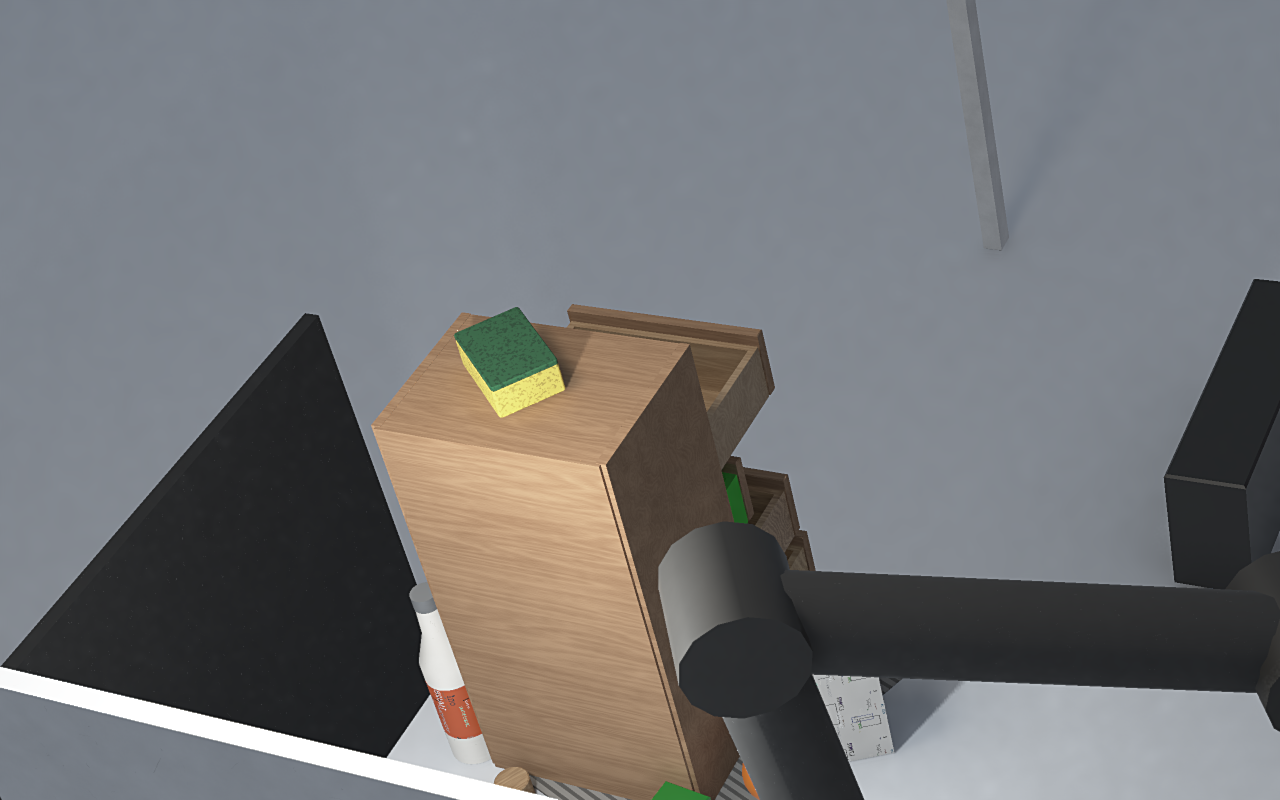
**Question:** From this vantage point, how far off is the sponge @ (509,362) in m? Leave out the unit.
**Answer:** 2.32

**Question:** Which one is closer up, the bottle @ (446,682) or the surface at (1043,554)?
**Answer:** bottle @ (446,682)

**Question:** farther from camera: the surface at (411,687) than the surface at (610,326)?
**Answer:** yep

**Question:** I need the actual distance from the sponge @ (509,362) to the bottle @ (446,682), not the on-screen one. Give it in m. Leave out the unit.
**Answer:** 0.43

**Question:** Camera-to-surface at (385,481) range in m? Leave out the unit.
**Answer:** 4.57

